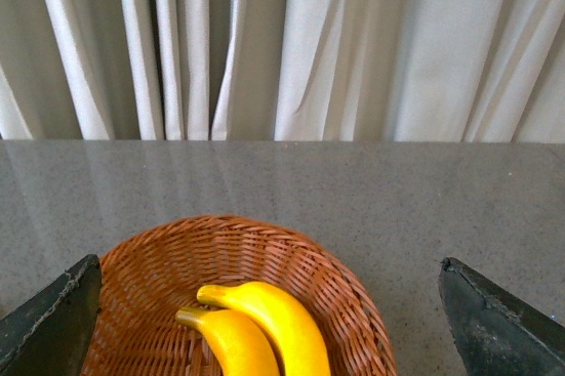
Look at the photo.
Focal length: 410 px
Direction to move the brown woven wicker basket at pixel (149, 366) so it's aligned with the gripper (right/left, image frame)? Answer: Right.
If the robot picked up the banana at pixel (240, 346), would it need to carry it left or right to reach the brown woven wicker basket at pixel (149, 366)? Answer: Left.
